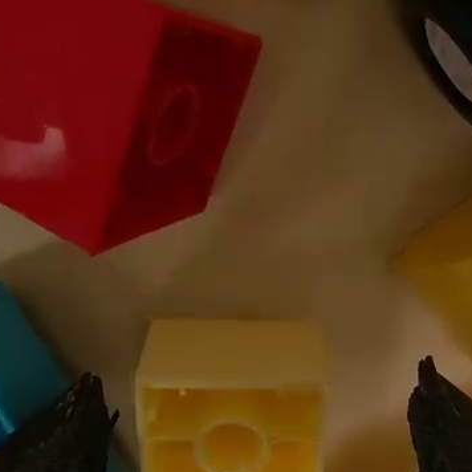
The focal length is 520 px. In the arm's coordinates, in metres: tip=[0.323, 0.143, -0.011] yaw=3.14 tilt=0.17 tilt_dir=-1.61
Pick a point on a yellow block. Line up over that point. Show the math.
Yellow block: at (231, 423)
Spot straight below the gripper: (251, 404)
Offset right in the picture ≈ -0.004 m
Offset up in the picture ≈ 0.000 m
Picture right, in the arm's axes = (cos(yaw), sin(yaw)) = (cos(3.14), sin(3.14)) = (-1.000, 0.002)
Picture up, in the arm's axes = (-sin(yaw), cos(yaw)) = (-0.002, -1.000)
Move = offset right × picture right + offset up × picture up = -0.004 × (-1.000, 0.002) + 0.000 × (-0.002, -1.000) = (0.004, 0.000) m
Goal = tip + move = (0.323, 0.143) + (0.004, 0.000) = (0.327, 0.143) m
Distance to move = √(0.004² + 0.000²) = 0.004 m
Lined up already (within 0.02 m)? 0.004 < 0.02, so yes
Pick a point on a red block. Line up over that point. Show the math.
Red block: at (64, 106)
Spot straight below the gripper: (251, 404)
Offset right in the picture ≈ -0.024 m
Offset up in the picture ≈ 0.055 m
Picture right, in the arm's axes = (cos(yaw), sin(yaw)) = (cos(3.14), sin(3.14)) = (-1.000, 0.002)
Picture up, in the arm's axes = (-sin(yaw), cos(yaw)) = (-0.002, -1.000)
Move = offset right × picture right + offset up × picture up = -0.024 × (-1.000, 0.002) + 0.055 × (-0.002, -1.000) = (0.024, -0.055) m
Goal = tip + move = (0.323, 0.143) + (0.024, -0.055) = (0.347, 0.088) m
Distance to move = √(0.024² + (-0.055)²) = 0.060 m
Lined up already (within 0.02 m)? 0.060 ≥ 0.02, so no
